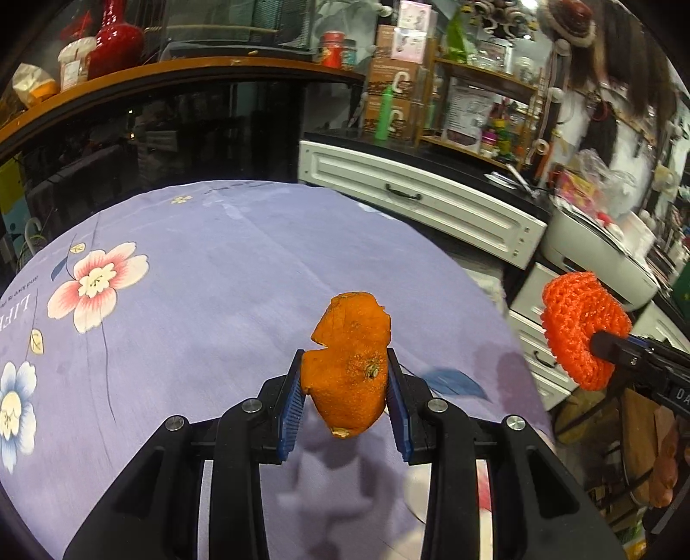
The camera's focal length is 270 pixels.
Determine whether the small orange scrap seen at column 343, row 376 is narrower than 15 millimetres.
no
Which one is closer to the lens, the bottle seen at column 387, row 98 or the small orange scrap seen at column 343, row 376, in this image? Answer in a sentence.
Comparing how far the bottle seen at column 387, row 98 and the small orange scrap seen at column 343, row 376 are from the camera, the nearer is the small orange scrap.
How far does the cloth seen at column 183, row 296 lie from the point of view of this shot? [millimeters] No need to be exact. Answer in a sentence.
The cloth seen at column 183, row 296 lies at roughly 213 millimetres from the camera.
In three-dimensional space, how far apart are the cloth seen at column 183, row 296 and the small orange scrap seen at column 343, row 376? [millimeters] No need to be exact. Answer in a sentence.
The distance separating the cloth seen at column 183, row 296 and the small orange scrap seen at column 343, row 376 is roughly 193 millimetres.
